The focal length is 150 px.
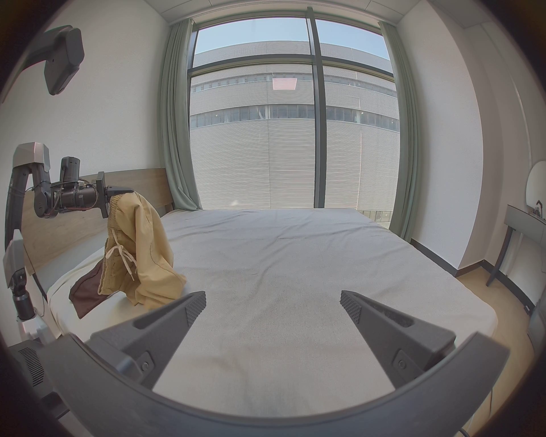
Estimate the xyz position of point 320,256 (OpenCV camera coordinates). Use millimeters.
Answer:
(212, 165, 622)

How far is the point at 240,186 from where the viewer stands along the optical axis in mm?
1524

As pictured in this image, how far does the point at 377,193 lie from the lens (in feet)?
4.571

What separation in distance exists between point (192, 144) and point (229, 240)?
4.118ft

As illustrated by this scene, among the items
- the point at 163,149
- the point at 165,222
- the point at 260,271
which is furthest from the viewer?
the point at 163,149

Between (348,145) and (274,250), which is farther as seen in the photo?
(348,145)

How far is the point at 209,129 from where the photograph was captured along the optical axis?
1.334 m

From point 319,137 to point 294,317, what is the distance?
145.2 centimetres

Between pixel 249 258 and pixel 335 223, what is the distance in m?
0.685

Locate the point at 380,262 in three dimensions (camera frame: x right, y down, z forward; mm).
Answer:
(468, 190, 531)

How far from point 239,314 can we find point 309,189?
4.661 feet

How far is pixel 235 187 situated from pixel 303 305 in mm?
1376

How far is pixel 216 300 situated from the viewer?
0.403 m

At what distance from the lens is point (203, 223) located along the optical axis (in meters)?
1.052

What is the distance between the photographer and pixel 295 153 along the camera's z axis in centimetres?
143.7

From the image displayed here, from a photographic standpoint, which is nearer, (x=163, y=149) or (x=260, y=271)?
(x=260, y=271)

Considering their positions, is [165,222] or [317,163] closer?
[165,222]

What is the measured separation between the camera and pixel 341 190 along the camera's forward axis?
4.653 feet

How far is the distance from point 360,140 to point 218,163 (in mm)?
1495

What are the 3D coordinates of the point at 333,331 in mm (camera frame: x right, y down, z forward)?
(151, 276, 287)

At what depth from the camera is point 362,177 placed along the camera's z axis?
1.363 meters

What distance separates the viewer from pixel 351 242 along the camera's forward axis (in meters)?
0.731

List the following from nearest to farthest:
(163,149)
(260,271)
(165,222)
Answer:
(260,271) < (165,222) < (163,149)
